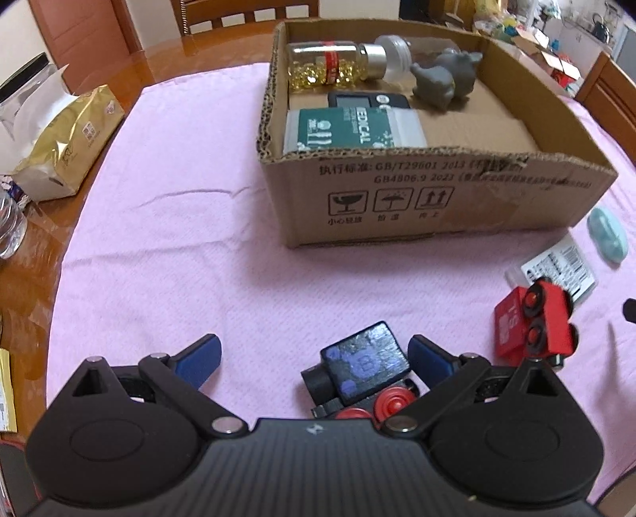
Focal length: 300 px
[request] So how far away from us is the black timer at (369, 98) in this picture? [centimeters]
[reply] 21.5 cm
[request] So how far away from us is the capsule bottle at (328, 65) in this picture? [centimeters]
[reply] 22.3 cm
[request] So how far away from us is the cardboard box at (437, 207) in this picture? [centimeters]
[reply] 15.5 cm
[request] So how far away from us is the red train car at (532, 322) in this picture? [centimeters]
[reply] 11.9 cm
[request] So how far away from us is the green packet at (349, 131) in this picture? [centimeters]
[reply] 15.6 cm
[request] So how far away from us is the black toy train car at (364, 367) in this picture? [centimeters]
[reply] 12.8 cm
